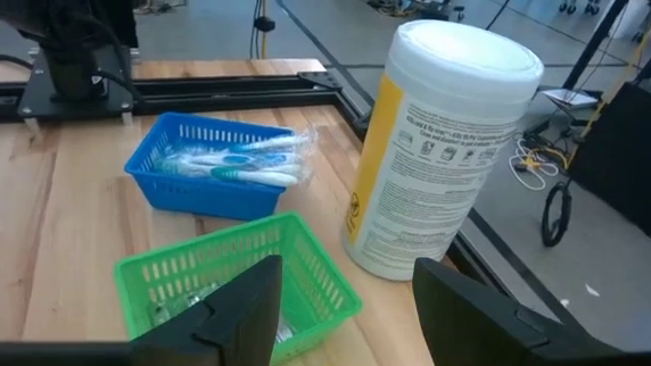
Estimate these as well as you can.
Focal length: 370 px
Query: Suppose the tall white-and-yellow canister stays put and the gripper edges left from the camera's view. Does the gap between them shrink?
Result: no
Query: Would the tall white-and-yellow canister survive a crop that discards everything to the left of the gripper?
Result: yes
